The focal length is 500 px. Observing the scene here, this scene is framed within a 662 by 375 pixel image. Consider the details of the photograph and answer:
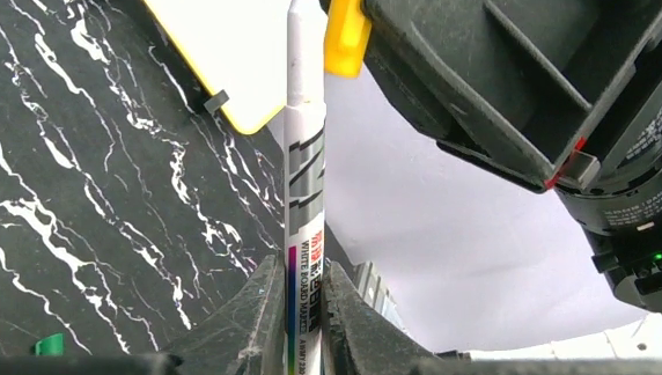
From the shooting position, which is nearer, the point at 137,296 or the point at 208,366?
the point at 208,366

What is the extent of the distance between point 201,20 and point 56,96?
0.666ft

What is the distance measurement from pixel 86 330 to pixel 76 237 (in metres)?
0.065

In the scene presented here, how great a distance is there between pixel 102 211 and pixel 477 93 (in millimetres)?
315

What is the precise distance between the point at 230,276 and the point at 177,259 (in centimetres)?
6.9

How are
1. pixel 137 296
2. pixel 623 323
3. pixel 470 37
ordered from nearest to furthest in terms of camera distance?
1. pixel 470 37
2. pixel 137 296
3. pixel 623 323

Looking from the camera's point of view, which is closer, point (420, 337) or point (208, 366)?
point (208, 366)

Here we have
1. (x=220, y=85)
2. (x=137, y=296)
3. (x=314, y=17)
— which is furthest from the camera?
(x=220, y=85)

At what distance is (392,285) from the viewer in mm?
806

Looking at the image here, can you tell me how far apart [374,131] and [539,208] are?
256 millimetres

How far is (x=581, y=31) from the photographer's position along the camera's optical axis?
0.518ft

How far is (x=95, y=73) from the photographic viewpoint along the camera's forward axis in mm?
422

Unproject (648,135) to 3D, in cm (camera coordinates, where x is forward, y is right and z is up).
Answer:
(18.9, 11.7, 1.9)

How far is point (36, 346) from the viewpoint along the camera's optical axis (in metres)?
0.274

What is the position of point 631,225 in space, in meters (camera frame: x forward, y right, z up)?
(0.240, 0.142, -0.018)

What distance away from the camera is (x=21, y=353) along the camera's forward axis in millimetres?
268

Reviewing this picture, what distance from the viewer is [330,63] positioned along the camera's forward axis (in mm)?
124

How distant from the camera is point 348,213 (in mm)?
766

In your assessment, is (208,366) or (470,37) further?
(470,37)

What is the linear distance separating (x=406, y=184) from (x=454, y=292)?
7.80 inches

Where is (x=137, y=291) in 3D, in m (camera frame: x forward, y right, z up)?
(0.363, -0.144, -0.077)

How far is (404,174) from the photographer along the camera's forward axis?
28.64 inches

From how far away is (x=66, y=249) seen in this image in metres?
0.324
